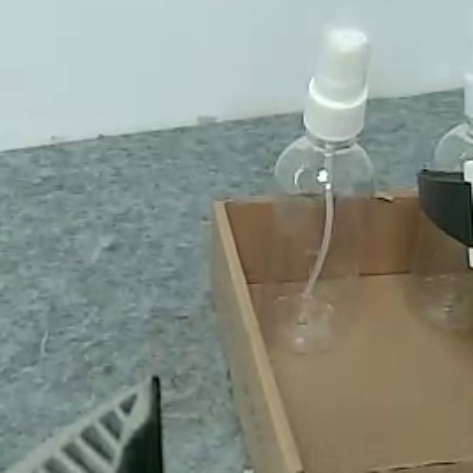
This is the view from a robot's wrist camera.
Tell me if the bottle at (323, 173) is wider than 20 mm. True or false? true
